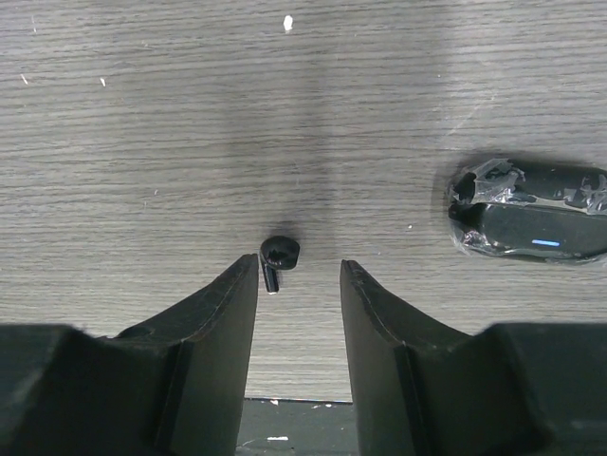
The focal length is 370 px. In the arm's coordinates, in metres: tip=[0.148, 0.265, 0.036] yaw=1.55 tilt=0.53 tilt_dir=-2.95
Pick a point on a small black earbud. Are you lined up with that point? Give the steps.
Small black earbud: at (279, 251)
Spot straight below the gripper: (305, 248)
Error right in the image ≈ -0.010 m
Error up in the image ≈ 0.001 m
Image right, in the arm's axes = (cos(yaw), sin(yaw)) = (cos(1.55), sin(1.55)) = (0.021, 1.000)
Image up, in the arm's axes = (-sin(yaw), cos(yaw)) = (-1.000, 0.021)
Move = error right × image right + error up × image up = -0.010 × (0.021, 1.000) + 0.001 × (-1.000, 0.021) = (-0.001, -0.010) m
Target = tip + move = (0.148, 0.265) + (-0.001, -0.010) = (0.147, 0.255) m
Length of the move = √((-0.001)² + (-0.010)²) = 0.010 m
Lined up (within 0.02 m)? 0.010 < 0.02, so yes
